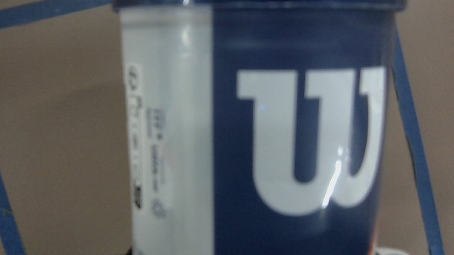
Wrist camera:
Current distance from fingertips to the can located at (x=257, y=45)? roughly 11.1 centimeters
